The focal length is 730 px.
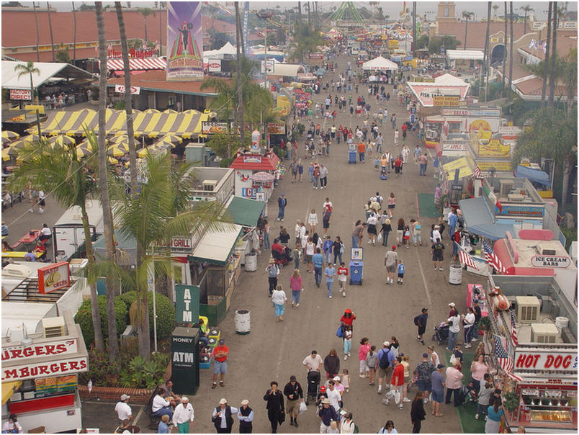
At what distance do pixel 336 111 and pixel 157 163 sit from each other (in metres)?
42.1

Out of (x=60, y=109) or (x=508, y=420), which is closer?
(x=508, y=420)

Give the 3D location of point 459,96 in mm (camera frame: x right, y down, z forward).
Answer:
(10297, -7336, 44188)

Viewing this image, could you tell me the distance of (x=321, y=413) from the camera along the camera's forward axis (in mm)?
13164

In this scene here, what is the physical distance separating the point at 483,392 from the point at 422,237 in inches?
473

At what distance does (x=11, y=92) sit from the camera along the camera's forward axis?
45.9m

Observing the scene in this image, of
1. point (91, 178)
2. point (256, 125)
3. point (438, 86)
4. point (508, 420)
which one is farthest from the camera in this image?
point (438, 86)

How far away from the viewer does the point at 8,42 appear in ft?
217

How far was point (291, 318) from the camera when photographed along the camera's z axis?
18453mm

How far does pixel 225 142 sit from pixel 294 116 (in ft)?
48.0

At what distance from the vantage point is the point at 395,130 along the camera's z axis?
44.1 meters

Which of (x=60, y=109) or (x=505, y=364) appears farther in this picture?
(x=60, y=109)

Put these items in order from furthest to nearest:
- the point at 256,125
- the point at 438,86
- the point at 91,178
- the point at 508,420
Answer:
1. the point at 438,86
2. the point at 256,125
3. the point at 91,178
4. the point at 508,420

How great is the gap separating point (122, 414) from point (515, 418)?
22.2ft

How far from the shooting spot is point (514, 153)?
27141 millimetres

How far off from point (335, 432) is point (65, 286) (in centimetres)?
717

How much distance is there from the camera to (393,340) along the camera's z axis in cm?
1495

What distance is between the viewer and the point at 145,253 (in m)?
14.6

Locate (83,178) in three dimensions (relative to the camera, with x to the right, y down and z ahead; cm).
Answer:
(-408, -78, 1444)

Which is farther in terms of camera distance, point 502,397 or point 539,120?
point 539,120

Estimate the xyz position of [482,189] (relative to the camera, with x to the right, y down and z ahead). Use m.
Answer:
(6.34, -0.91, 24.05)

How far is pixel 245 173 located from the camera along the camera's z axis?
90.9 feet

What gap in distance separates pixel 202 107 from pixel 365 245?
2803cm
